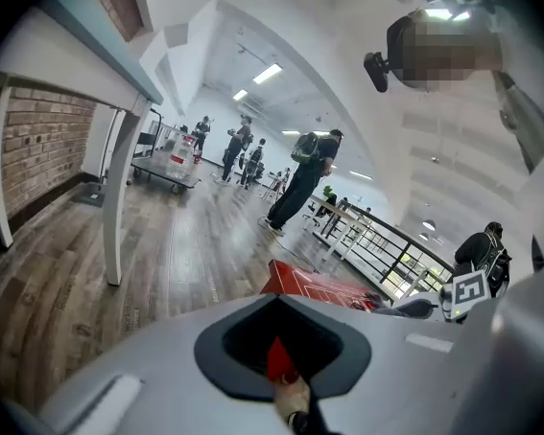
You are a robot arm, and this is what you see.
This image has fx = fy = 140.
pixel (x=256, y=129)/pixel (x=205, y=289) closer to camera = Pixel (x=205, y=289)
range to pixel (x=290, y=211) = 2.13 m
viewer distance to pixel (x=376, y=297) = 0.33 m
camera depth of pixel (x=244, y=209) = 2.48 m
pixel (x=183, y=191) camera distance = 1.83 m
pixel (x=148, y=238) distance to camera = 0.80 m
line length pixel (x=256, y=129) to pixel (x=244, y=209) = 5.23 m
